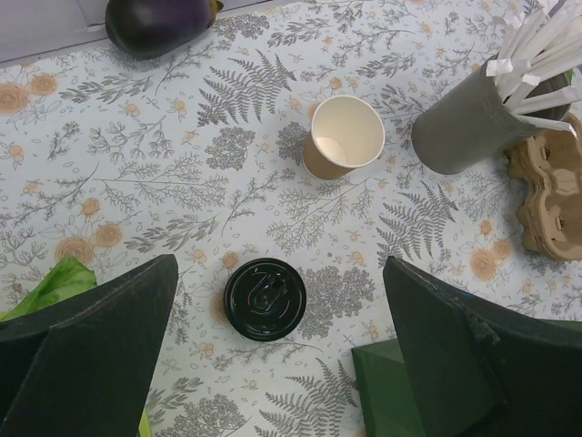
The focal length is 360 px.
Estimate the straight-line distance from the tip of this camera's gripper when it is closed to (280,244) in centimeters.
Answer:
30.2

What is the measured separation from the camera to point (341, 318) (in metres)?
0.449

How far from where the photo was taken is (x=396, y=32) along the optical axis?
1.833 ft

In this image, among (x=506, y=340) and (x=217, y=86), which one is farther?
(x=217, y=86)

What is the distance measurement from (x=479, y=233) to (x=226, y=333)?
38.4cm

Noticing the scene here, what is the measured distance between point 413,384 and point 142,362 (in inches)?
3.52

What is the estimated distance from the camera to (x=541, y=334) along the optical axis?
0.234ft

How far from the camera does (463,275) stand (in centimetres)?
49.9

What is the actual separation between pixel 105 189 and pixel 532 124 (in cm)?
48.2

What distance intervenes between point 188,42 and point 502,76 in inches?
15.10

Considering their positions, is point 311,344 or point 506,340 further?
point 311,344

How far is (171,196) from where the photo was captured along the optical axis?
1.426ft

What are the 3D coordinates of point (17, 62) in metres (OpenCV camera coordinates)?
(-0.322, -0.193, 0.427)

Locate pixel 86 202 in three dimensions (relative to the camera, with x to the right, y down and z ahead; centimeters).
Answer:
(-22.9, -2.2, 41.2)

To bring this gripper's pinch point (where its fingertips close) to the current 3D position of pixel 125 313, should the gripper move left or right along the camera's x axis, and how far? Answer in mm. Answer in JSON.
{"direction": "left", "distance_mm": 44}

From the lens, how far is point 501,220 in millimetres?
530

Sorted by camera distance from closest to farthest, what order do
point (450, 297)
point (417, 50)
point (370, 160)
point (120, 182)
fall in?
point (450, 297), point (370, 160), point (120, 182), point (417, 50)

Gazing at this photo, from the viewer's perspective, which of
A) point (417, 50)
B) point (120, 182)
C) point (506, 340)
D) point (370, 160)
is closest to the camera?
point (506, 340)

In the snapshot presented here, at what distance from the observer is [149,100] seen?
45.2 centimetres

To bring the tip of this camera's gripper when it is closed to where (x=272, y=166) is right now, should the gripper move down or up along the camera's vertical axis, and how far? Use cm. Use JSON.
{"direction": "up", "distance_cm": 9.1}

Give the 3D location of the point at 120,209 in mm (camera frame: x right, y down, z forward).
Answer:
(-193, -14, 419)

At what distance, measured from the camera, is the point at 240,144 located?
46.7cm

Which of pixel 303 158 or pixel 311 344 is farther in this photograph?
pixel 303 158

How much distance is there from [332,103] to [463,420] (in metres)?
0.375

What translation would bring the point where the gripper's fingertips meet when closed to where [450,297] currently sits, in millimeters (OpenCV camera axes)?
(47, 3, -51)

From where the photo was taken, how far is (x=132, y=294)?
107mm

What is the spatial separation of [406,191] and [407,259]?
0.318 feet
